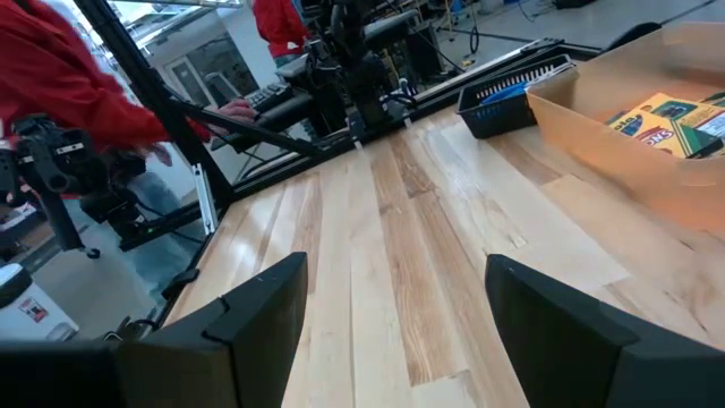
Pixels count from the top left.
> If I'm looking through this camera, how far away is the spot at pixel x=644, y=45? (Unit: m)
It's roughly 0.432 metres from the lens.
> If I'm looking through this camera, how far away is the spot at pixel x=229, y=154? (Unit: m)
It's roughly 0.855 metres from the lens.
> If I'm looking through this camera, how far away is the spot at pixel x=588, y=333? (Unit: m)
It's roughly 0.064 metres from the lens.
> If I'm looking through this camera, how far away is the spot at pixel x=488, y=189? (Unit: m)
It's roughly 0.415 metres from the lens.
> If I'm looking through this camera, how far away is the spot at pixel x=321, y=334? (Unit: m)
It's roughly 0.336 metres from the lens.
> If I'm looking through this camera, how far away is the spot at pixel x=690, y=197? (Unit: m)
It's roughly 0.251 metres from the lens.
